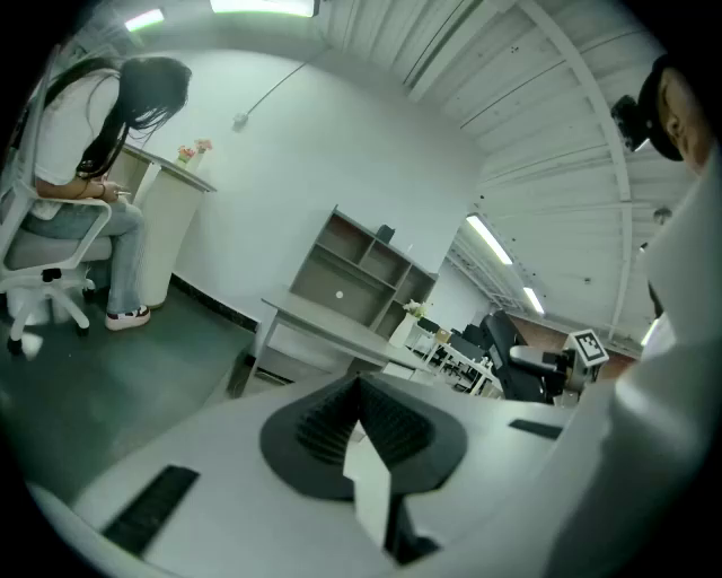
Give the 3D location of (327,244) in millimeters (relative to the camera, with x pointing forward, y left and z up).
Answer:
(1128, 223, 304)

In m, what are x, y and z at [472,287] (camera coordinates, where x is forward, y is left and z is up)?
(4.547, -3.331, 0.045)

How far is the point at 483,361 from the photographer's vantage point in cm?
237.2

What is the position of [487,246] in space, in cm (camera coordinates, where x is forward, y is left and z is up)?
(300.2, -264.8, 87.8)

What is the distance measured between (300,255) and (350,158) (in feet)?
2.640

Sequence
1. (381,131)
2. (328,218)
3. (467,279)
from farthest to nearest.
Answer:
(467,279)
(381,131)
(328,218)

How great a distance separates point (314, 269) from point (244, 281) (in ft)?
1.646

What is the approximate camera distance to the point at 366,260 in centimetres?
120.6

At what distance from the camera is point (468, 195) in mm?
1356

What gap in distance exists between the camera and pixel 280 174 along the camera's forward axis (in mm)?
981

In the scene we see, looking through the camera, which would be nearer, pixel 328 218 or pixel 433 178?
pixel 328 218

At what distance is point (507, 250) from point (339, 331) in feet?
9.247

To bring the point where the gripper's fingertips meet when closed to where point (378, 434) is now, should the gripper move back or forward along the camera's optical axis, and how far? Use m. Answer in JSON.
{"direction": "back", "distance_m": 0.028}

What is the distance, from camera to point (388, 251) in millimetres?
1150

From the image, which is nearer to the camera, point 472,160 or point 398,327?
point 398,327

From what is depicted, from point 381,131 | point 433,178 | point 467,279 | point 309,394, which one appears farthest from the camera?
point 467,279

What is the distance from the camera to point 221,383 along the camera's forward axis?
2.033 ft

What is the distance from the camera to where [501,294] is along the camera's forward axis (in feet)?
13.360

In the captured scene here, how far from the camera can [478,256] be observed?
10.997 ft

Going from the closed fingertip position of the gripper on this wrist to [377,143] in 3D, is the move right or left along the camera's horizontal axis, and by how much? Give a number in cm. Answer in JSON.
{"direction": "right", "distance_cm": 12.4}

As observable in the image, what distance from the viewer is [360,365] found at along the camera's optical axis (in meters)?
1.132

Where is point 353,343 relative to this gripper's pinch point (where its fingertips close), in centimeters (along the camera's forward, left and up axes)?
(68.1, 4.0, -21.0)

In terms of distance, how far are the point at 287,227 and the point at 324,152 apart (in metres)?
0.615

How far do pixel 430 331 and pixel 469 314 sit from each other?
2.258 meters

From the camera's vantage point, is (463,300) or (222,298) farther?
(463,300)

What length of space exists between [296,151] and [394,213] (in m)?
0.855

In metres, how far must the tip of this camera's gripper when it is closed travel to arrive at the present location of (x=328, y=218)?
1.006
